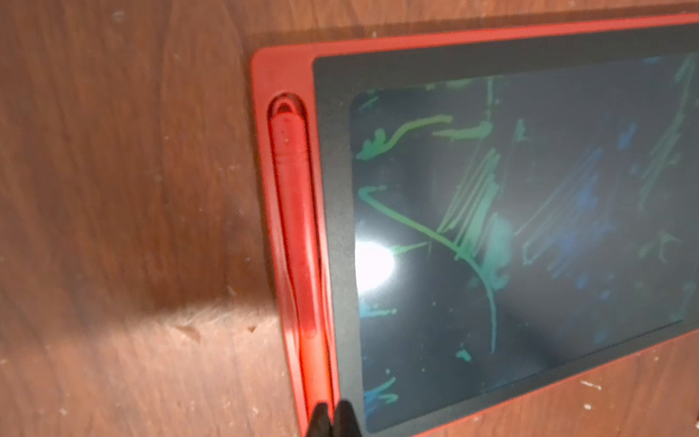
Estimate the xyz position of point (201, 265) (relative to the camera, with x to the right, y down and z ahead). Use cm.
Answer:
(-4.2, 1.3, 10.0)

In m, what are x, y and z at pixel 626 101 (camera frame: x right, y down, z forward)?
(0.094, -0.037, 0.124)

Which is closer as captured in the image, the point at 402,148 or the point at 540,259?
the point at 402,148

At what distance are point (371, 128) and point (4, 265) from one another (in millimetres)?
97

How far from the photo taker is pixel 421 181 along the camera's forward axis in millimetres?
109

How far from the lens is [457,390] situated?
150 mm

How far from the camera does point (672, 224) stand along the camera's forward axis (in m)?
0.16

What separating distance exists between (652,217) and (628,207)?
0.02 m

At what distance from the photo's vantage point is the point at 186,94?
0.08 m

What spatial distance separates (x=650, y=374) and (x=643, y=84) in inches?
6.22

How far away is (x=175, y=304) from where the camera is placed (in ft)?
0.34

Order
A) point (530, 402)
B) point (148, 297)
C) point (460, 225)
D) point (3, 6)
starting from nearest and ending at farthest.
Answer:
point (3, 6) < point (148, 297) < point (460, 225) < point (530, 402)

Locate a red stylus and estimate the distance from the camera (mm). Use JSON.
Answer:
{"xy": [296, 239], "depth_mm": 101}

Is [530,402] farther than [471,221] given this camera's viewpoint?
Yes

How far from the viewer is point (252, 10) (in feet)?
0.27

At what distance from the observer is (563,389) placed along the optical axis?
182mm

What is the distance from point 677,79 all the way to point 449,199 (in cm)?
9.3

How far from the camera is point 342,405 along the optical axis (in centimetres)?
9.1
